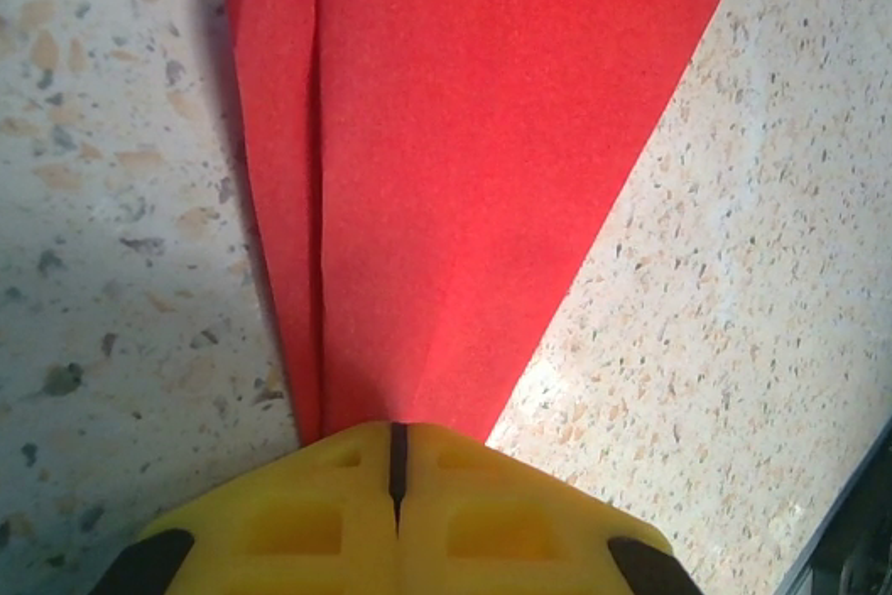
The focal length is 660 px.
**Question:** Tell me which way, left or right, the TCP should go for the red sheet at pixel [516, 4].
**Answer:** right

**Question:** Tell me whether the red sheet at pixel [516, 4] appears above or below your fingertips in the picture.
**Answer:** above

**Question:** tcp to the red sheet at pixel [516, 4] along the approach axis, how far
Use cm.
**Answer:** 3.1

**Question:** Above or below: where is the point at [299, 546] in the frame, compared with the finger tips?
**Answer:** below

